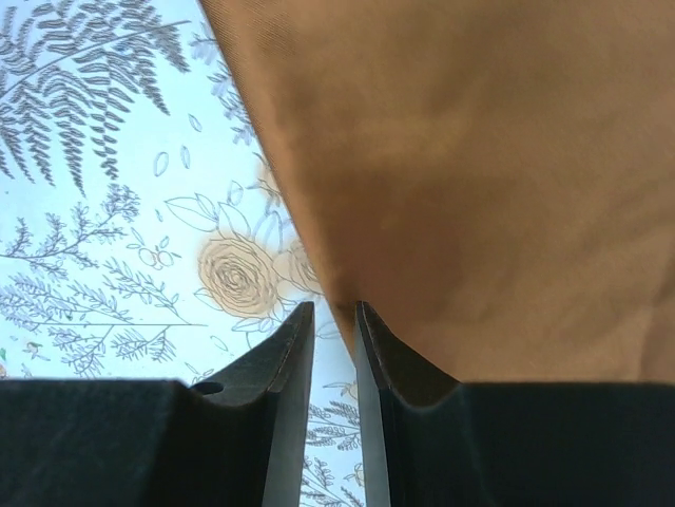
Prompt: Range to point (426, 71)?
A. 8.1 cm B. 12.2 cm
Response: B. 12.2 cm

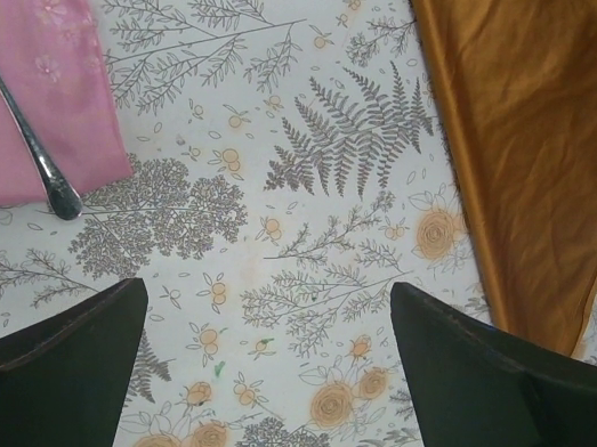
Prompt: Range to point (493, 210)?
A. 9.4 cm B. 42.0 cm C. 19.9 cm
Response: B. 42.0 cm

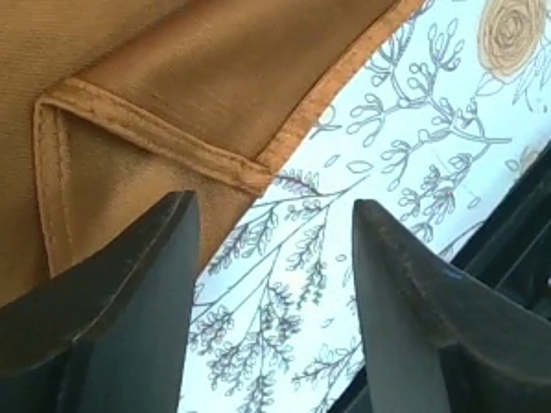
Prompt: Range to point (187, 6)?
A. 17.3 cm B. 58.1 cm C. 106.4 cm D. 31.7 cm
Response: A. 17.3 cm

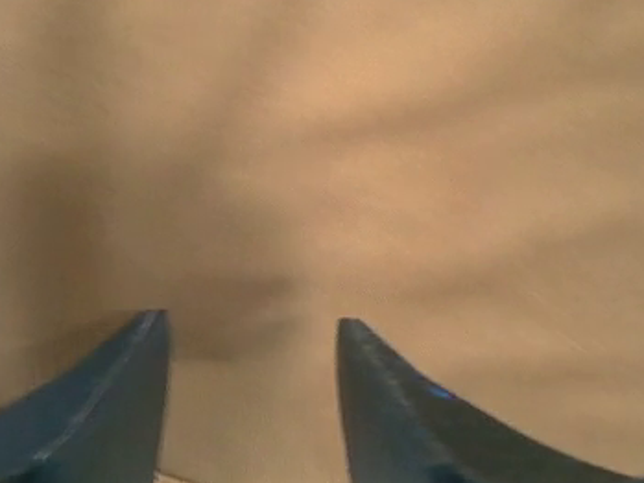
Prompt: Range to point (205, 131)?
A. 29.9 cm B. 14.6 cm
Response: B. 14.6 cm

